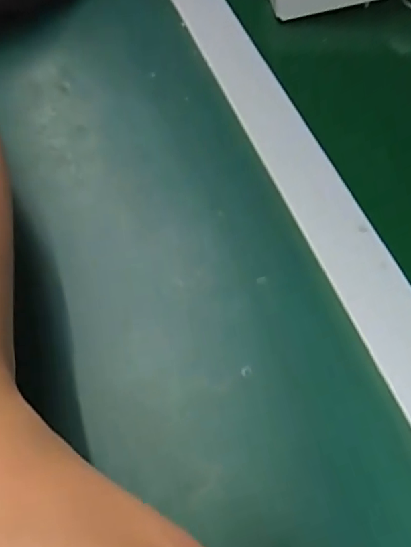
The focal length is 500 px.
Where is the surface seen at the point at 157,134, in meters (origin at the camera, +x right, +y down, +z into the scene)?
(-0.032, -0.092, 0.328)

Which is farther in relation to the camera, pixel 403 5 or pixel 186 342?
pixel 403 5

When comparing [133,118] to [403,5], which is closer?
[133,118]

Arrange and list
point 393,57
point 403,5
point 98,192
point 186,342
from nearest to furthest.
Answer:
point 98,192
point 186,342
point 403,5
point 393,57

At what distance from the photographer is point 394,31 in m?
0.429

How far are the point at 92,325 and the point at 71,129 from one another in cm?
13.0

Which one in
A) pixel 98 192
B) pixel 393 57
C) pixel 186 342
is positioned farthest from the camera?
pixel 393 57

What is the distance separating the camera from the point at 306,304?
0.365 meters

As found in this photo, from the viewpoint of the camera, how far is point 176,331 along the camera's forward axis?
34.0 centimetres

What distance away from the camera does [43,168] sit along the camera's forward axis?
31.5 cm

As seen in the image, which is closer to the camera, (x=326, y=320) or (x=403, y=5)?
(x=326, y=320)

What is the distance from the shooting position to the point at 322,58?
445 millimetres

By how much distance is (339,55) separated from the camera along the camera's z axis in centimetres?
44.3

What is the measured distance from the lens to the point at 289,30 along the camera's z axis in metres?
0.417

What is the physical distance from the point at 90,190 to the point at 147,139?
5.5cm

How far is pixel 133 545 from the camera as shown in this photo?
11.3 centimetres

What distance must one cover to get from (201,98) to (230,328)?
0.161 m

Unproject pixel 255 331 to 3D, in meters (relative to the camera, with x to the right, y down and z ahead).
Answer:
(0.037, 0.042, 0.364)

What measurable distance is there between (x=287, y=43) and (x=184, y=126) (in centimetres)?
16.5

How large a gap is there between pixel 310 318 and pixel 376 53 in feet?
0.847

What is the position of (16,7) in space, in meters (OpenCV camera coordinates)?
(-0.149, -0.210, 0.395)

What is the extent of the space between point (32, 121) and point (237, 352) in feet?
0.706

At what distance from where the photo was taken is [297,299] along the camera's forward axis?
0.361 m
